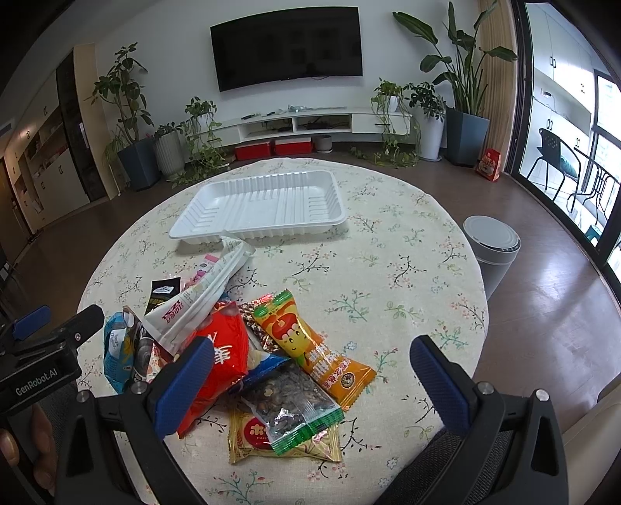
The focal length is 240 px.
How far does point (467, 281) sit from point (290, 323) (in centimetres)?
21.8

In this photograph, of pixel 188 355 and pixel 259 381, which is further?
pixel 259 381

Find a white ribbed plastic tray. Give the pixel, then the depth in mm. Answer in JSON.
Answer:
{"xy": [264, 208], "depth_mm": 404}

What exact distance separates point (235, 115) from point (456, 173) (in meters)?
2.13

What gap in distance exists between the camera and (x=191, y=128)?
5.578 ft

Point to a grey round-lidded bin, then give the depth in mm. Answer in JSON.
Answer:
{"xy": [491, 243], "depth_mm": 540}

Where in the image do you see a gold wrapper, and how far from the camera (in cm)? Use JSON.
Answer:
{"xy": [252, 435], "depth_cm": 13.7}

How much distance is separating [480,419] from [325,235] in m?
0.30

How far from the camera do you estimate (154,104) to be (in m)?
1.59

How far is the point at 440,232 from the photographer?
320mm

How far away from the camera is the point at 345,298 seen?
25.0 centimetres

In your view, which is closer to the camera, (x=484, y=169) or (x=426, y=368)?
(x=426, y=368)

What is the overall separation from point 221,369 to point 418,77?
257.3 centimetres

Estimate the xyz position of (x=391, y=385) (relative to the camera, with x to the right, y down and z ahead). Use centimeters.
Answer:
(6.8, 9.8, 17.6)

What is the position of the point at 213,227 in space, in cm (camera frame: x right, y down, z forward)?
(-16.5, -7.0, 37.2)

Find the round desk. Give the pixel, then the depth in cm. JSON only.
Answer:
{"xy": [408, 249], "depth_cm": 29.9}

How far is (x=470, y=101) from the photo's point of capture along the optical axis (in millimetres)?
1345

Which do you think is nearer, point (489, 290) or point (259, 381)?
point (259, 381)

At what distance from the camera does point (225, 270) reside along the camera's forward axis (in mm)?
237

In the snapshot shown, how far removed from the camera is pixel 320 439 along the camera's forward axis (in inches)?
5.46

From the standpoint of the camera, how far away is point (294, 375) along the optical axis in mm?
182

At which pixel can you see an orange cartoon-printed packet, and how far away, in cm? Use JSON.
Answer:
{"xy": [311, 346], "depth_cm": 18.5}
